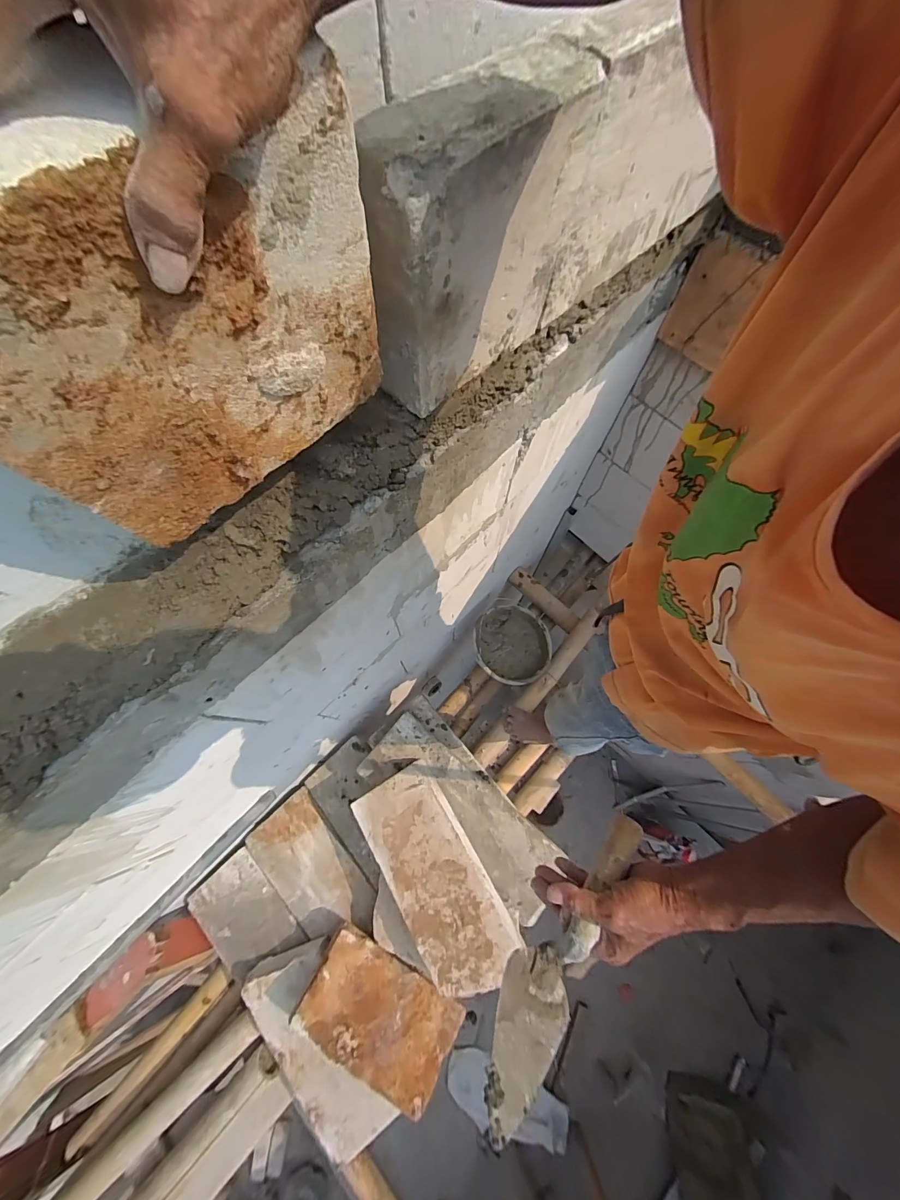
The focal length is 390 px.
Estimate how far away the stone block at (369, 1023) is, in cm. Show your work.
Opposite edges: (313, 977), (442, 1068)
Actual size: about 35.9 cm
Size in pixels = sqrt((442 - 313)^2 + (1068 - 977)^2) = 158 px
Distance = focal length * actual size / size in pixels = 390 * 35.9 / 158 = 88.6 cm
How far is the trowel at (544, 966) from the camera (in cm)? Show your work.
Opposite edges: (622, 816), (491, 1147)
Actual size: about 35.4 cm
Size in pixels = sqrt((622 - 491)^2 + (1147 - 816)^2) = 356 px
Distance = focal length * actual size / size in pixels = 390 * 35.4 / 356 = 38.8 cm
